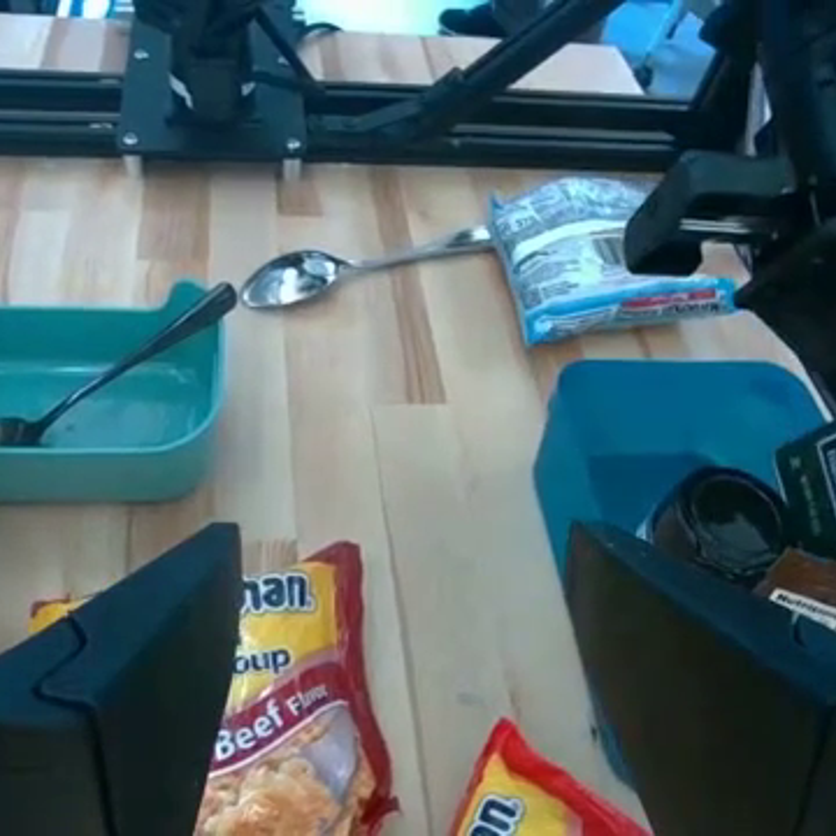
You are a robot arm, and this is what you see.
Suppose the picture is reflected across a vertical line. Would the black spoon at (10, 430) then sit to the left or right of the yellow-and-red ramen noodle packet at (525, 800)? right
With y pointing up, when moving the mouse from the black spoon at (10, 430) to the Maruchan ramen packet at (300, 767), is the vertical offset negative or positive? negative
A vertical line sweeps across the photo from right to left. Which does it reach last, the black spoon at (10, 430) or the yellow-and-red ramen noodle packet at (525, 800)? the black spoon
